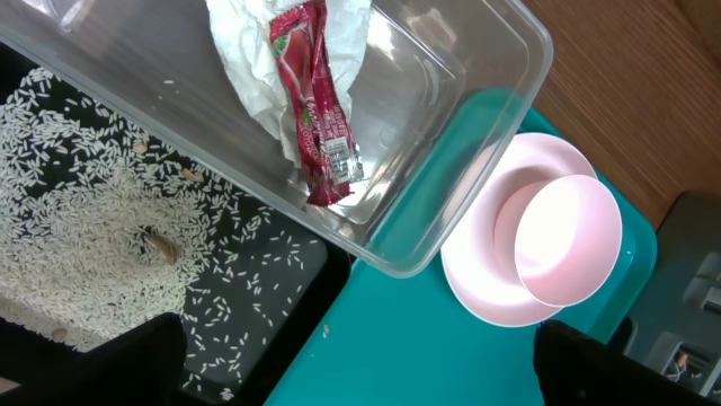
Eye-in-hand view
(1) Would a 50 cm advance of the TCP along its approach vector fall short of the white napkin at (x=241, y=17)? (Y/N)
Solution: N
(2) Check: the white napkin lies to the left of the end effector? (Y/N)
Solution: Y
(3) wrist camera vertical offset from the tool axis to the white napkin
Solution: up by 7.7 cm
